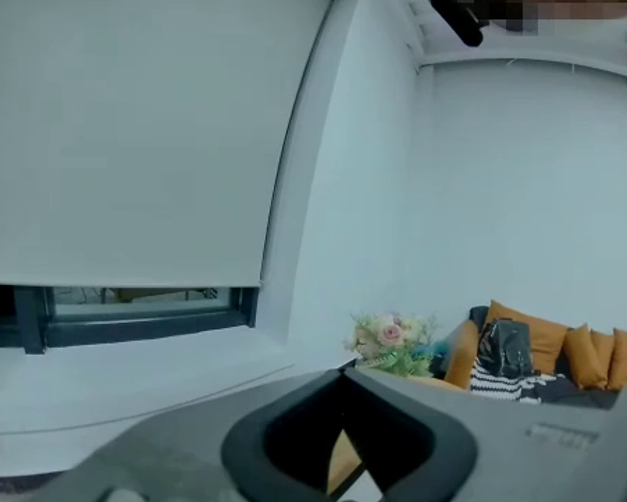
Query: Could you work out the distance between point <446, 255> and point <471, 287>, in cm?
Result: About 29 centimeters
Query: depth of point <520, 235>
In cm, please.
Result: About 102 centimeters
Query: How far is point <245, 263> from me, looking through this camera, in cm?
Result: About 88 centimeters
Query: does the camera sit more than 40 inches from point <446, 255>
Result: Yes
